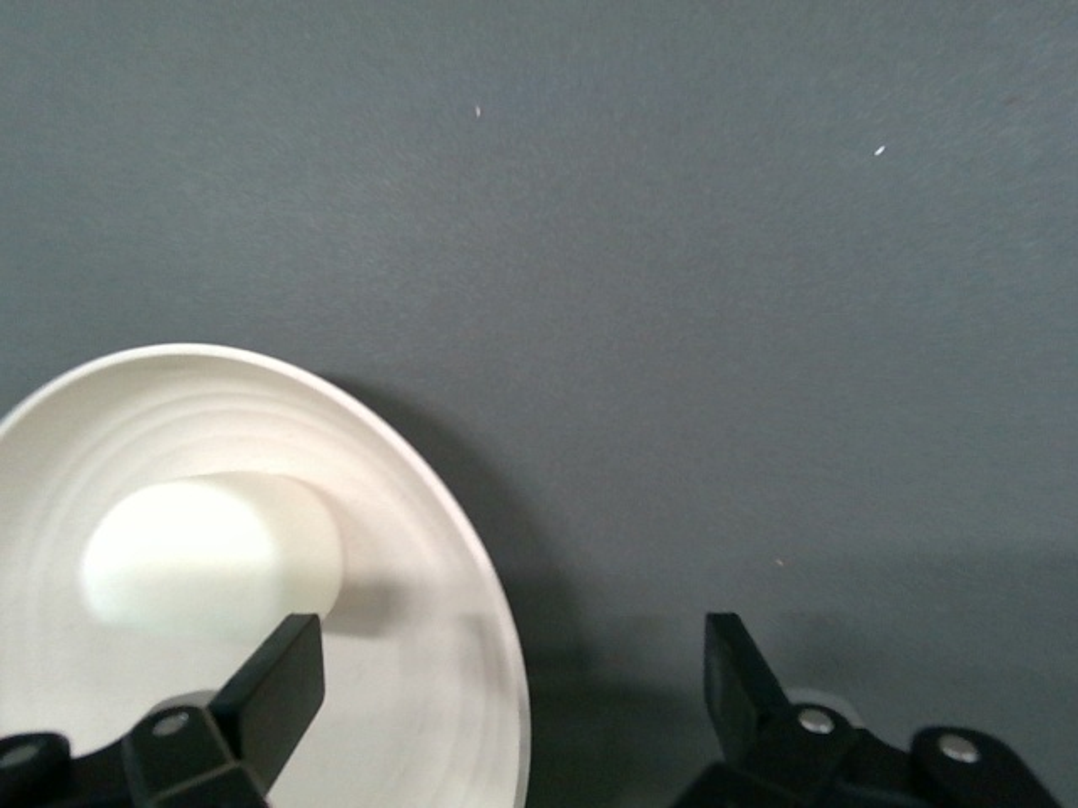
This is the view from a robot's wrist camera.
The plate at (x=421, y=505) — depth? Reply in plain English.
Depth: 0.175 meters.
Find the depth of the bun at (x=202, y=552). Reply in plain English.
Somewhere near 0.159 meters.
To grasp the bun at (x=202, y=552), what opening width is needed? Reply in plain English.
The bun at (x=202, y=552): about 0.040 meters.
